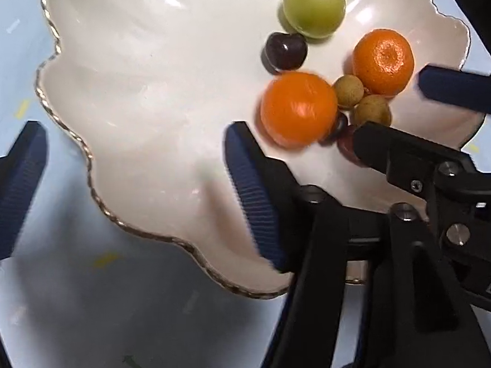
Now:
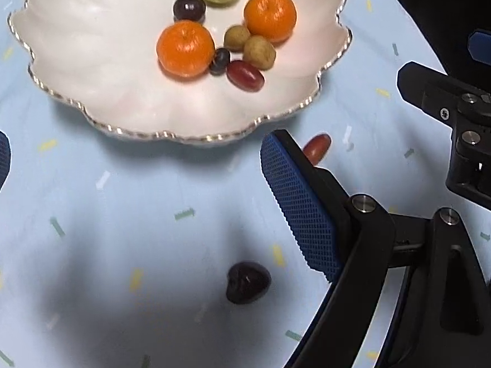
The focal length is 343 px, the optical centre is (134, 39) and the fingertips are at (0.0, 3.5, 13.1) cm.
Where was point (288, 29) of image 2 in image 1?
[405, 83]
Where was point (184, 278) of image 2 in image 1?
out of view
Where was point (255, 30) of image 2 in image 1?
[370, 85]
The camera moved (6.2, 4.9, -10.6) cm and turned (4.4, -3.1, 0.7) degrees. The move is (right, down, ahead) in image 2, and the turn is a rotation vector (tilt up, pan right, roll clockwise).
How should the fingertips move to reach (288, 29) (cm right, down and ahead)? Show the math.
Match in image 1: (405, 83)
Lens distortion: too large to triangulate
Depth ≈ 27.1 cm
Right of the camera ≈ 13.1 cm
Down from the camera ≈ -0.9 cm
Offset = (right, down, depth) - fingertips = (13.1, -0.9, 27.1) - (0.0, 3.5, 13.1) = (13.1, -4.4, 14.0) cm
If I closed now, would that point be between the fingertips? no
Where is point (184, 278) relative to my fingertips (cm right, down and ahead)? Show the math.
Match in image 1: out of view, so can't triangulate
Depth ≈ 18.2 cm
Right of the camera ≈ 3.3 cm
Down from the camera ≈ 15.5 cm
Offset = (right, down, depth) - fingertips = (3.3, 15.5, 18.2) - (0.0, 3.5, 13.1) = (3.3, 12.0, 5.1) cm
If I closed now, would that point be between the fingertips? no
